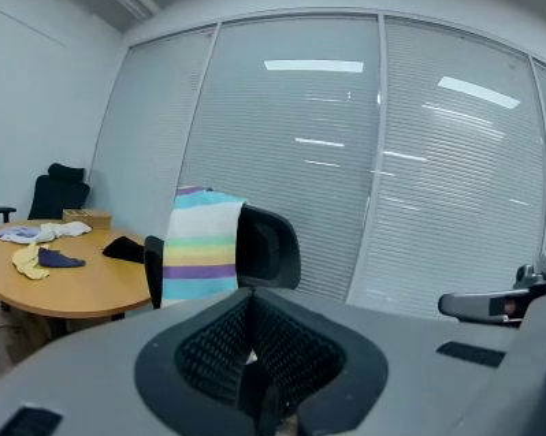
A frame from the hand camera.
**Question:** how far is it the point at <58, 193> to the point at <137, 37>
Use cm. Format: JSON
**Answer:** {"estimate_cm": 164.9}

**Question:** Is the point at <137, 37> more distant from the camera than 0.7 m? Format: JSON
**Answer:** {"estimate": true}

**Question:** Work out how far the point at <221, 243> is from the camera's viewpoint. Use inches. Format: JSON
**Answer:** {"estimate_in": 13.8}

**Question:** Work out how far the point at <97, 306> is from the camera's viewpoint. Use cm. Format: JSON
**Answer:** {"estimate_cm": 47.5}

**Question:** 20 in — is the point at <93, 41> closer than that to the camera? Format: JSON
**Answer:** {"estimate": false}

